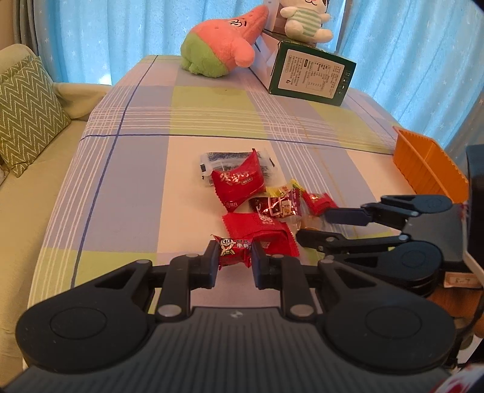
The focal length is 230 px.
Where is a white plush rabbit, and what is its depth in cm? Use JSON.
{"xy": [305, 15], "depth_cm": 35.1}
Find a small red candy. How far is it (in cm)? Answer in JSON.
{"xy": [237, 184], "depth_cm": 21.1}
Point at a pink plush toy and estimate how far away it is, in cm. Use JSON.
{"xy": [217, 45], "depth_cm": 40.4}
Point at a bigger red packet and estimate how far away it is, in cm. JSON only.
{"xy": [276, 239], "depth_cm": 19.7}
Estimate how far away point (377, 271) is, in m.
0.115
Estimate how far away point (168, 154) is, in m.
0.272
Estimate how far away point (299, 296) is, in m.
0.067
